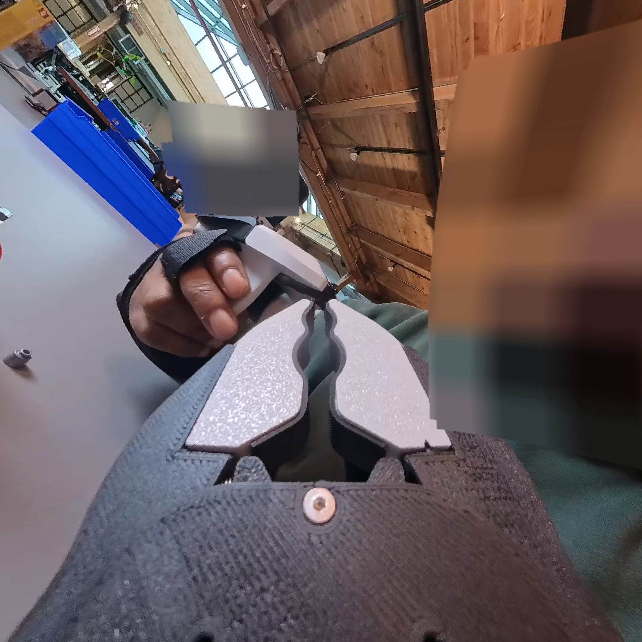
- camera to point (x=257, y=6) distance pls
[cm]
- 385.3 cm.
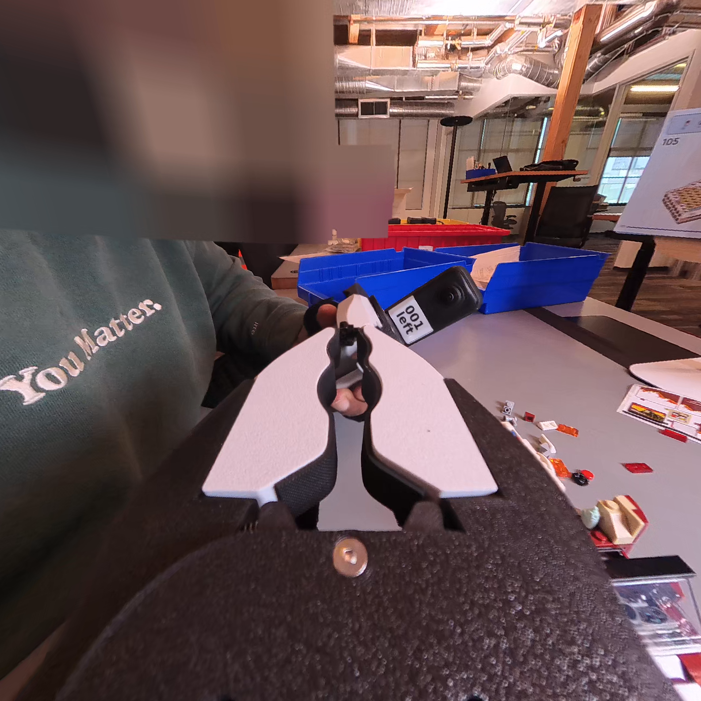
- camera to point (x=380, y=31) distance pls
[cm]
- 439.1 cm.
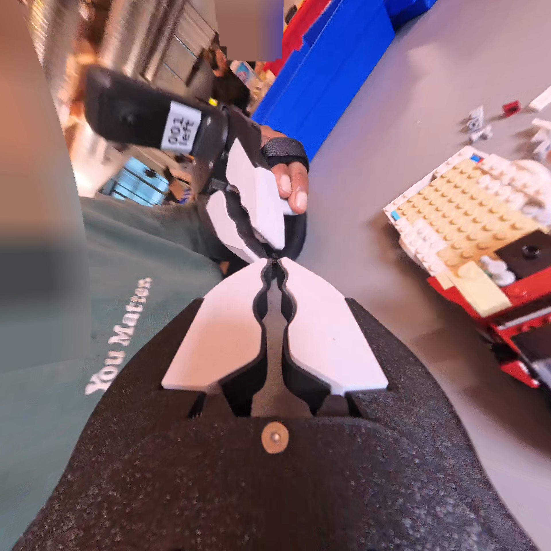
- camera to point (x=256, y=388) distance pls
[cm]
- 7.5 cm.
